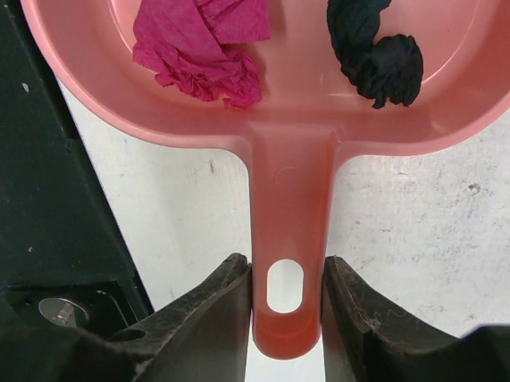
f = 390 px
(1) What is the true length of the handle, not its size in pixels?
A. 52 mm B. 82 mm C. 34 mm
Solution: B
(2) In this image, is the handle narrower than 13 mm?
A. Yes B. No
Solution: B
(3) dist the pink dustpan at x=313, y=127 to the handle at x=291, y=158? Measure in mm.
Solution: 12 mm
